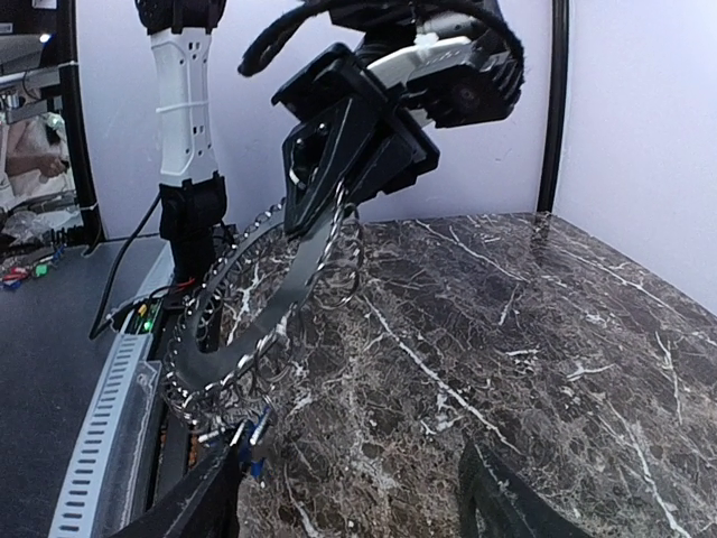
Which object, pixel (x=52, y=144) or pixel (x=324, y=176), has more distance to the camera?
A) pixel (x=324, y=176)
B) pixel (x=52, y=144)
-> B
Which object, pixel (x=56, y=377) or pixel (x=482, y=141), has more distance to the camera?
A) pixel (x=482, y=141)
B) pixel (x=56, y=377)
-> A
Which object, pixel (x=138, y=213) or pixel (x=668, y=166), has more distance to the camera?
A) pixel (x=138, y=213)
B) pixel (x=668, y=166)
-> A
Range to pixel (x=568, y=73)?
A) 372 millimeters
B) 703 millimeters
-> B
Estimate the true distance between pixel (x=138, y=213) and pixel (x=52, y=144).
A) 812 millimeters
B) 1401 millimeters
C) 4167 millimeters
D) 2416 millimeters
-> A
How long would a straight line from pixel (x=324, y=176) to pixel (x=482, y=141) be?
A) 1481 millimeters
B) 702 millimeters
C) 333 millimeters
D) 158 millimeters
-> B
